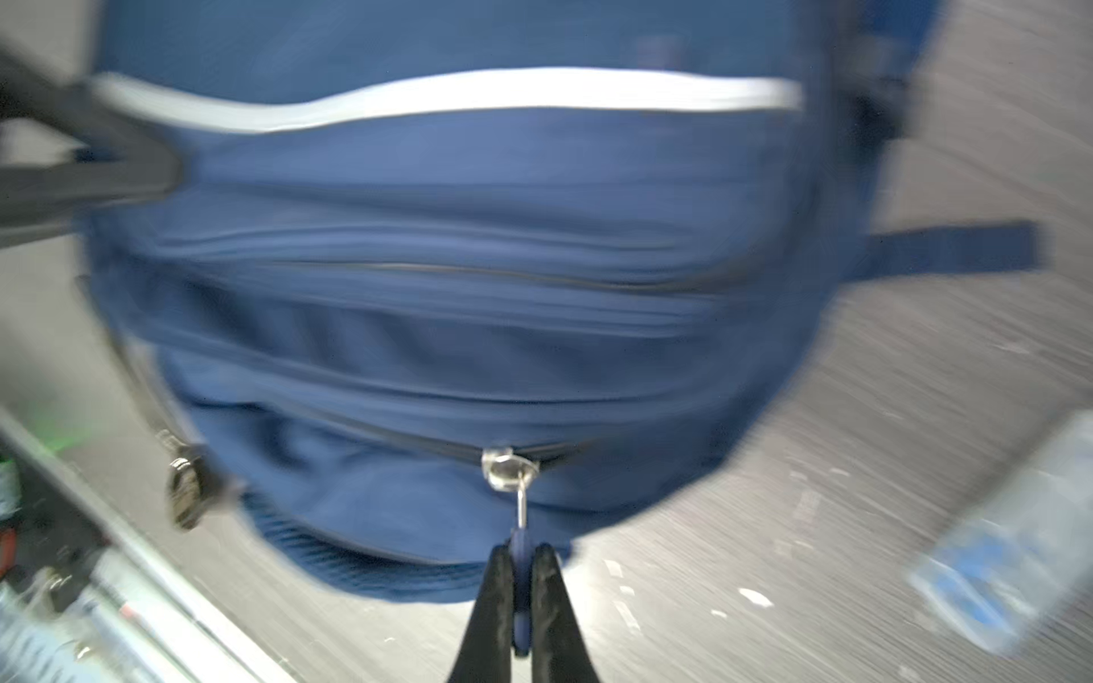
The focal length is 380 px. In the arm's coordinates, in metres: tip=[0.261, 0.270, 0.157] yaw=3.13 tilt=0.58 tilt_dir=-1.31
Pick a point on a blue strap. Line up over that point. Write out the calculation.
Blue strap: pixel (950, 250)
Going straight down, the gripper lands at: (563, 450)
Offset right in the image ≈ 0.212 m
Offset up in the image ≈ 0.106 m
Image right, in the arm's axes = (cos(yaw), sin(yaw)) = (cos(3.13), sin(3.13)) = (-1.000, 0.012)
Image up, in the arm's axes = (-sin(yaw), cos(yaw)) = (-0.012, -1.000)
Move = offset right × image right + offset up × image up = 0.212 × (-1.000, 0.012) + 0.106 × (-0.012, -1.000) = (-0.213, -0.103) m
Target = tip + move = (0.261, 0.270) + (-0.213, -0.103) = (0.048, 0.167) m
Distance to move = √((-0.213)² + (-0.103)²) = 0.237 m
Lined up to begin with (within 0.02 m)? 0.237 ≥ 0.02, so no
